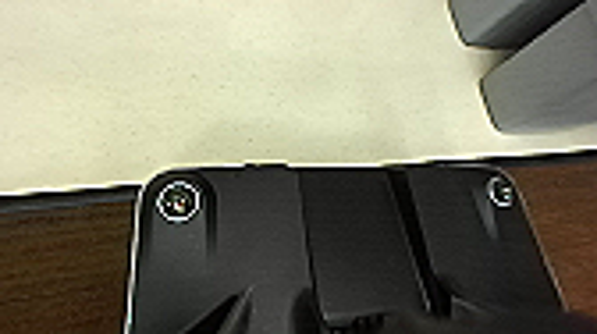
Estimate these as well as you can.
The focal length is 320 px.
> what is distance of the spot at (214,83) to the camera
In metres, please.
0.809 meters
> What's the depth to the spot at (268,69) (metres)?
0.862 meters
> How much more depth does the spot at (69,76) have than the spot at (229,303) (metres)?
0.315 meters
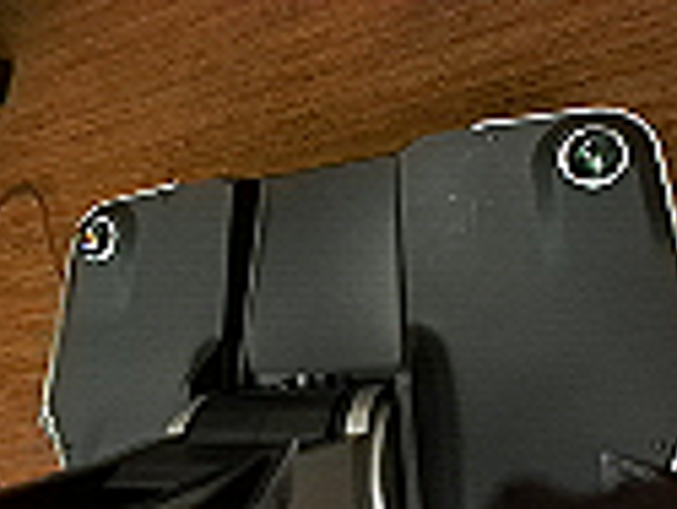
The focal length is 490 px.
> what is distance of the spot at (555,419) to the camera
In metres, please.
0.366 meters
> What's the depth to the spot at (522,29) (metres)?
0.678 meters
> How much more depth does the spot at (506,56) have than the spot at (127,305) (metres)?
0.113 meters
